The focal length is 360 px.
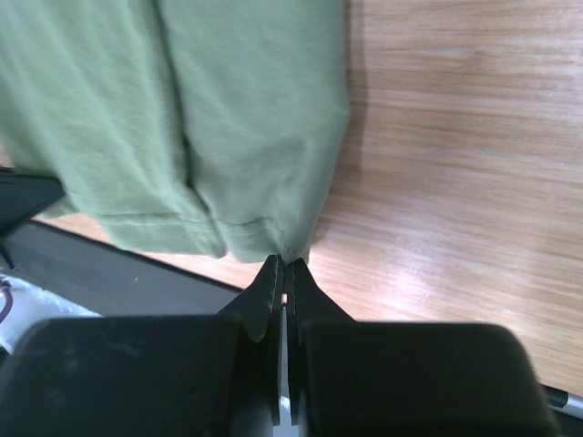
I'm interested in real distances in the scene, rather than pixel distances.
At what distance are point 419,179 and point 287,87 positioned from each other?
2.12 inches

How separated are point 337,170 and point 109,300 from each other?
0.270m

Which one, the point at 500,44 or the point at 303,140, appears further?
the point at 303,140

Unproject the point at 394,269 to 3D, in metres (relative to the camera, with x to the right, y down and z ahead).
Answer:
(0.043, 0.022, 0.151)

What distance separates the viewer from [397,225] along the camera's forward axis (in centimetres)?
13.6

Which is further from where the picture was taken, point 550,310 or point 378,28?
point 550,310

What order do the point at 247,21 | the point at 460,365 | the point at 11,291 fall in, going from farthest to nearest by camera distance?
the point at 11,291, the point at 247,21, the point at 460,365

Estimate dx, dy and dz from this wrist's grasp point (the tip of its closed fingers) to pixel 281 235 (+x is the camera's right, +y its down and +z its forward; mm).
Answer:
(-2, -11, 2)

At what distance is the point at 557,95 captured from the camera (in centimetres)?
9.0

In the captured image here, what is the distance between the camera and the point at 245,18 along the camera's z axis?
0.110 meters

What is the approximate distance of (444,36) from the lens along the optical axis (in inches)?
3.67

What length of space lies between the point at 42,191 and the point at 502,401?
0.249m

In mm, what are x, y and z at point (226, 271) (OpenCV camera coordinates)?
(-39, 31, 208)

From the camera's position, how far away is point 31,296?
419 millimetres

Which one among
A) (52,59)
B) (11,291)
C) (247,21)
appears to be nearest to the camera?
(247,21)

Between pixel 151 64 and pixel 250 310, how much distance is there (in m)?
0.099

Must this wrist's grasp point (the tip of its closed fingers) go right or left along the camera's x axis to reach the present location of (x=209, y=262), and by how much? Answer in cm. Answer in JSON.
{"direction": "left", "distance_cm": 4.6}

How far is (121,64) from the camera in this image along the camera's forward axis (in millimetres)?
138

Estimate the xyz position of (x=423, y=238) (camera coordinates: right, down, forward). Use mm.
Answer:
(49, 8, 134)

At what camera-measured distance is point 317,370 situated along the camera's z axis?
0.110 ft

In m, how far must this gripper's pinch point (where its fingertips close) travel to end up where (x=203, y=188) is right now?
0.049

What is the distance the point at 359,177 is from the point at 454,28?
5.5 centimetres

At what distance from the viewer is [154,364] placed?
3.2 centimetres

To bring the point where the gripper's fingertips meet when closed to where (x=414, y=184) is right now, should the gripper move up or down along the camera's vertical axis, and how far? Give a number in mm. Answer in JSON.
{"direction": "up", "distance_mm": 30}

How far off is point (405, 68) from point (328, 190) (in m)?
0.051

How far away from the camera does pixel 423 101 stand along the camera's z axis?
10.5 centimetres

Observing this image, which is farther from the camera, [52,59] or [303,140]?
[52,59]
